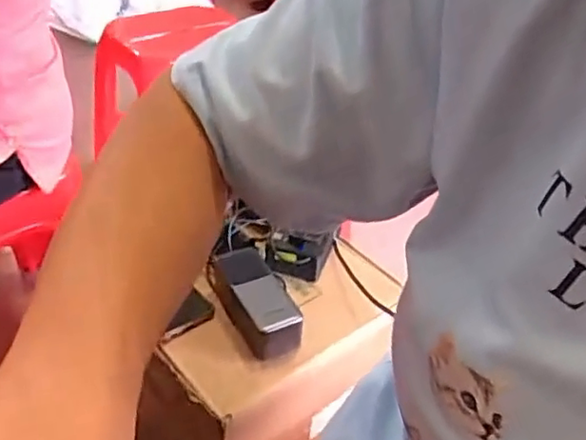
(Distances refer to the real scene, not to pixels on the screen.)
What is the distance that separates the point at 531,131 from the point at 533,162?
11mm

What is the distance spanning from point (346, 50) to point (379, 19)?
0.019 metres

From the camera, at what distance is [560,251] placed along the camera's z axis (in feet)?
0.733

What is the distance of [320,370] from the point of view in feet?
2.192

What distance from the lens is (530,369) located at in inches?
9.19

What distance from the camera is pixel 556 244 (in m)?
0.224

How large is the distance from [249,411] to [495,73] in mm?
474

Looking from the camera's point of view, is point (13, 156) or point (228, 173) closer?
point (228, 173)

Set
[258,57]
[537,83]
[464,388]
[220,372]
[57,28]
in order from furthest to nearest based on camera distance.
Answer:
[57,28], [220,372], [258,57], [464,388], [537,83]

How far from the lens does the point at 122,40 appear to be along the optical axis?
4.506 feet

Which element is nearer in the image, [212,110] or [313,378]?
[212,110]

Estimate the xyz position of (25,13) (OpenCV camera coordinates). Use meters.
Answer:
(-0.334, -0.257, 0.754)

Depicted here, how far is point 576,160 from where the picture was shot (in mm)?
219

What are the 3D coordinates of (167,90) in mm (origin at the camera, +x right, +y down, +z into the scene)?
(-65, -68, 315)

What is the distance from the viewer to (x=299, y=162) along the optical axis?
29.4 centimetres

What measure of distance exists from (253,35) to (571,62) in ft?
0.498

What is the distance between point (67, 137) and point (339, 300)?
465 mm

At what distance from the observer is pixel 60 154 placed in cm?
86.9

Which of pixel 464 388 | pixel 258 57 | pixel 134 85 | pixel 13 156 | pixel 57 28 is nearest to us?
pixel 464 388

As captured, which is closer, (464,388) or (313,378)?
(464,388)

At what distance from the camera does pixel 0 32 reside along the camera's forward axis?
0.738 m

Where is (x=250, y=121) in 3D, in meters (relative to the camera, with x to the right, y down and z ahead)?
(-0.020, -0.047, 0.289)

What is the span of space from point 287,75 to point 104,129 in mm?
1323
